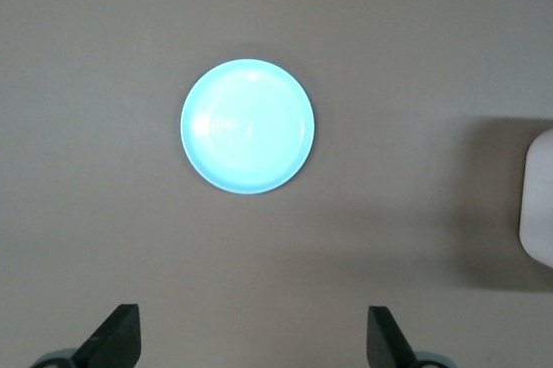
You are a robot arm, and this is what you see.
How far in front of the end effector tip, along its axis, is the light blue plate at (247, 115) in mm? 392 mm.
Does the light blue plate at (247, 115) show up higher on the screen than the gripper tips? Yes.
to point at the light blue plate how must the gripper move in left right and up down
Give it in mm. Left by 34 mm, up by 122 mm.
